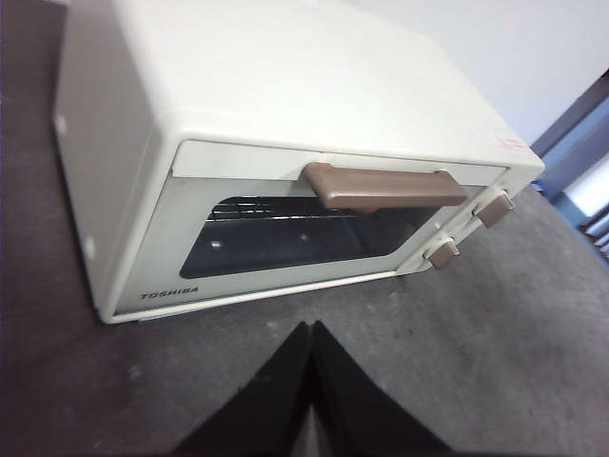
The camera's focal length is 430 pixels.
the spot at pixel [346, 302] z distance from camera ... 0.460 m.
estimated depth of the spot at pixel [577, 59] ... 1.220 m.
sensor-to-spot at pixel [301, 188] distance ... 0.259 m.
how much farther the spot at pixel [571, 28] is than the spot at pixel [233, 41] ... 0.840 m.
